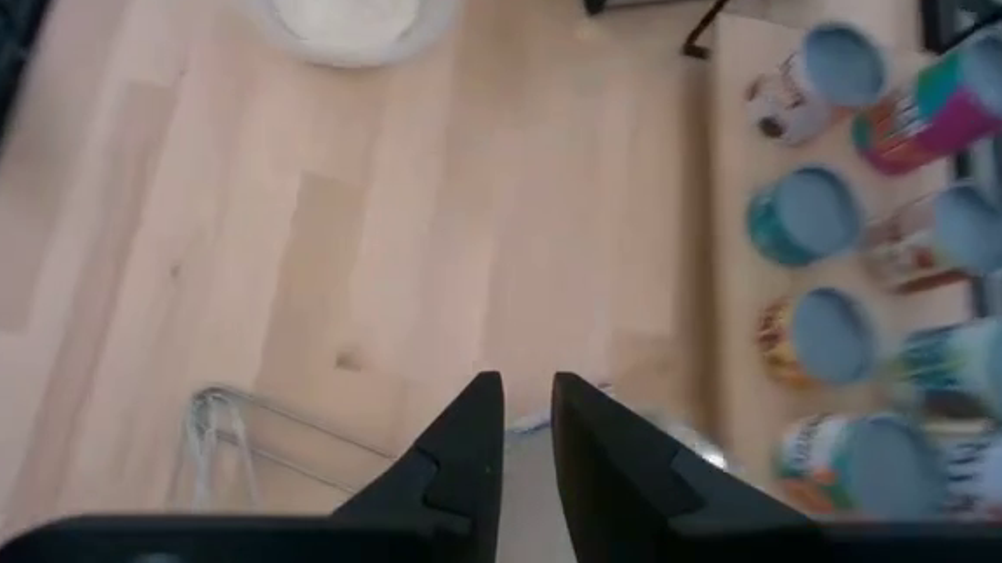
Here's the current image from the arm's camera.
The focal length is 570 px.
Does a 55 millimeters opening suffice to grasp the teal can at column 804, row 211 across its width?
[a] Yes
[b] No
[b] No

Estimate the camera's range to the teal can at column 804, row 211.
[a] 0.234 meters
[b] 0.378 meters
[b] 0.378 meters

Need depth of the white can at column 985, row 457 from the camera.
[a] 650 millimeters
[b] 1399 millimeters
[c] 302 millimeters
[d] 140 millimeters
[c] 302 millimeters

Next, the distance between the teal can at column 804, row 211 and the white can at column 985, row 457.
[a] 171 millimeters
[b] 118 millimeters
[a] 171 millimeters

